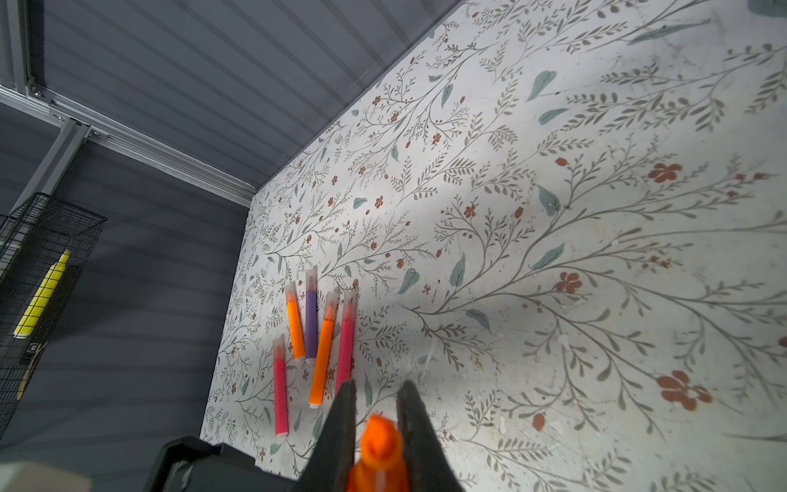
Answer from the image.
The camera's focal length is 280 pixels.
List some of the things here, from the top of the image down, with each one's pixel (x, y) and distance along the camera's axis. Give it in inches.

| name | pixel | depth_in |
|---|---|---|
| yellow marker | [296, 335] | 16.1 |
| purple marker | [311, 339] | 15.1 |
| pink marker | [346, 345] | 13.1 |
| pink marker | [281, 423] | 14.8 |

